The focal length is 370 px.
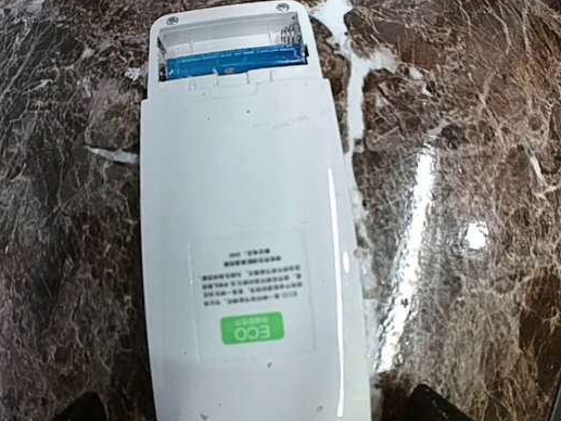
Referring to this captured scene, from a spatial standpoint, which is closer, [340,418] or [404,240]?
[340,418]

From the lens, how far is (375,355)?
101 millimetres

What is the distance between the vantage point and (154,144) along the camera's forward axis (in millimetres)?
95

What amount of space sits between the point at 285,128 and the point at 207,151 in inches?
0.83

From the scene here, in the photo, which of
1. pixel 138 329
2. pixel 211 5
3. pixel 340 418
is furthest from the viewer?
pixel 211 5

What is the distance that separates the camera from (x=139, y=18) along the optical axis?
12.4 cm

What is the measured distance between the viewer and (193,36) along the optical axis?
107 mm

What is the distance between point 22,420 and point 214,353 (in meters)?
0.083

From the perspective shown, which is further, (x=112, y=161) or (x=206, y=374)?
(x=112, y=161)

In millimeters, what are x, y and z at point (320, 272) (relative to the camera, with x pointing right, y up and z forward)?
(10, -15, 88)

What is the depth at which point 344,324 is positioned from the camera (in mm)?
86

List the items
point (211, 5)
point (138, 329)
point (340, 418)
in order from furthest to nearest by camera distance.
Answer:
point (211, 5), point (138, 329), point (340, 418)

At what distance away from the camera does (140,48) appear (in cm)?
12.1

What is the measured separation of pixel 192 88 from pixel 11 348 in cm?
10.6

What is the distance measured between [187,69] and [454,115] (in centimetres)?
8.9

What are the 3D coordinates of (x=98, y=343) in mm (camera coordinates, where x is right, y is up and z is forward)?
(-55, -41, 99)

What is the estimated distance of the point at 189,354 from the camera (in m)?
0.083

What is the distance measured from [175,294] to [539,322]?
117 mm

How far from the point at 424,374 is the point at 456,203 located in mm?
54

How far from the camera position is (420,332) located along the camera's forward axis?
10.2 cm

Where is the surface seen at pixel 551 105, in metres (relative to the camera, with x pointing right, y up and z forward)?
(0.110, 0.042, 0.120)

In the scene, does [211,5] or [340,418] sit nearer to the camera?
[340,418]

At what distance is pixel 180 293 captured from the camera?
0.283ft
